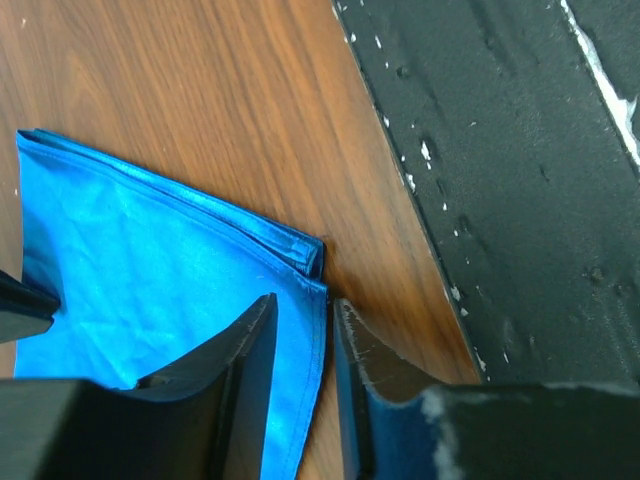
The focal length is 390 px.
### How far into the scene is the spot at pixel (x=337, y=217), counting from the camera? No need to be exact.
0.16 m

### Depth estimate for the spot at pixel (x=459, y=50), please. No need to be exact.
0.12 m

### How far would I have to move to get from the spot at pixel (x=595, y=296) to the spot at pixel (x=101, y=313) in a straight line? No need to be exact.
0.26 m

